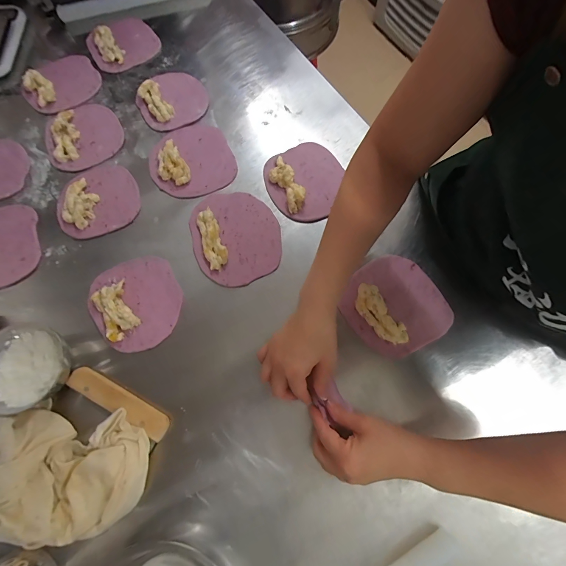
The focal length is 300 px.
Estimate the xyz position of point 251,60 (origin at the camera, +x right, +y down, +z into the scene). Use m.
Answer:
(-0.064, -0.454, 0.613)

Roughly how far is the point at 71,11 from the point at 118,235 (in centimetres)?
51.1

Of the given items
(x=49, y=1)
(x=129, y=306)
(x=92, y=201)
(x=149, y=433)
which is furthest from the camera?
(x=49, y=1)

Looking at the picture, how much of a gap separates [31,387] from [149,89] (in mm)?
523

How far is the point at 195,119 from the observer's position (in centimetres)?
56.1

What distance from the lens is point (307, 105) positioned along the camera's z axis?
57.4cm

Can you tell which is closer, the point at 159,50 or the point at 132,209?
the point at 132,209

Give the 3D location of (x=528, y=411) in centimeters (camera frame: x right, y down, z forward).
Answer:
(47.0, 24.5, 57.5)

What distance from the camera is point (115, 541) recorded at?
0.395 m

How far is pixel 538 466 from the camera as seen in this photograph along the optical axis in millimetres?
256

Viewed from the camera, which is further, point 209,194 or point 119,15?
point 119,15

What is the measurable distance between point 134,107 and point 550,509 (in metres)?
0.787

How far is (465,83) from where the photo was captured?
0.247 m

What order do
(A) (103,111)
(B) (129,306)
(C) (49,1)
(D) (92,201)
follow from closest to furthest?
(B) (129,306) → (D) (92,201) → (A) (103,111) → (C) (49,1)

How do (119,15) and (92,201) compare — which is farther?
(119,15)

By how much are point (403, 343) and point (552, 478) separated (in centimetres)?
20.1

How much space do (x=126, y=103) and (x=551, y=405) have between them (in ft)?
3.225

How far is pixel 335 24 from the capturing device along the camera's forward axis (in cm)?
105.5

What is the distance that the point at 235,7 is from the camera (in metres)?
0.656

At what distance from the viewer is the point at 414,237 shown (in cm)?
47.8

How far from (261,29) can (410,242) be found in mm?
561

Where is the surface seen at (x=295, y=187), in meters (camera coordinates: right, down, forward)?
(0.020, -0.159, 0.500)

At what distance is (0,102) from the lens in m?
0.594
